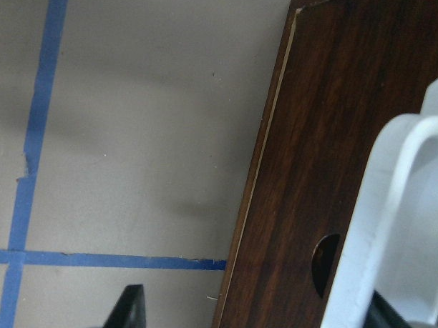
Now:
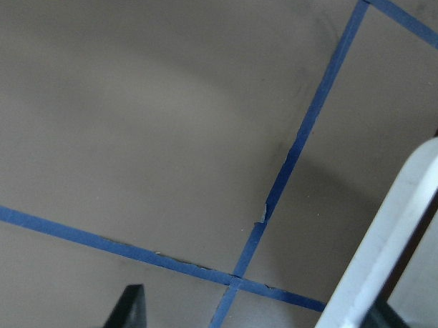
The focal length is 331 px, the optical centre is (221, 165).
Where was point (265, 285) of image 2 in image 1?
[60, 253]
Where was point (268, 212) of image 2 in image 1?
[31, 163]
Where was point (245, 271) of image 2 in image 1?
[25, 241]
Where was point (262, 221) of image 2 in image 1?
[26, 175]
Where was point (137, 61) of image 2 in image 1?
out of view
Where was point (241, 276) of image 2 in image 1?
[22, 248]
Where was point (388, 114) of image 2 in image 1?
[162, 19]
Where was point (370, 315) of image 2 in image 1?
on the gripper
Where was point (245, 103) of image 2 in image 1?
out of view
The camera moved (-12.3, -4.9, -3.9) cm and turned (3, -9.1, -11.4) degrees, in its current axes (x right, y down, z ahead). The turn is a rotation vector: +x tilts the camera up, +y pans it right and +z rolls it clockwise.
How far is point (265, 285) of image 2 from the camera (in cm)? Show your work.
Match in image 1: (60, 253)
Lens distortion: small
Corrected for the turn = (60, 253) rotated by (-3, 9.1, 11.4) degrees = (104, 238)
Parallax in x = 104 - 265 = -161 px
Pixels from centre = 104 - 221 = -117 px
Depth = (focal length * move right - pixels from centre * move ahead) / parallax = (331 * (-12.3) - (-117) * (-3.9)) / (-161) = (-4071.3 - 456.3) / (-161) = -4527.6 / (-161) = 28.1 cm
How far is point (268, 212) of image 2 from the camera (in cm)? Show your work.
Match in image 1: (31, 163)
Lens distortion: small
Corrected for the turn = (31, 163) rotated by (-3, 9.1, 11.4) degrees = (98, 150)
Parallax in x = 98 - 268 = -170 px
Pixels from centre = 98 - 221 = -123 px
Depth = (focal length * move right - pixels from centre * move ahead) / parallax = (331 * (-12.3) - (-123) * (-3.9)) / (-170) = (-4071.3 - 479.7) / (-170) = -4551 / (-170) = 26.8 cm
